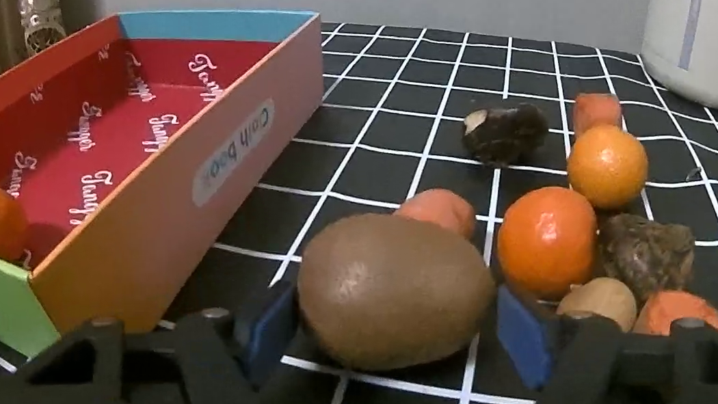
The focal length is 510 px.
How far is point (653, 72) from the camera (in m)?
0.35
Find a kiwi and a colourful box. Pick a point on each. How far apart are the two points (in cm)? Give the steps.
Kiwi: pixel (393, 292), depth ≈ 13.1 cm
Colourful box: pixel (130, 137), depth ≈ 27.3 cm
Offset in the image plane ≈ 16.6 cm
Depth offset = 27.3 − 13.1 = 14.2 cm
Straight-line distance = √(offset in the image plane² + depth offset²) = √(16.6² + 14.2²) = 21.8 cm
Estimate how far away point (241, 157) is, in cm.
21.5
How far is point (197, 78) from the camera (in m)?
0.33
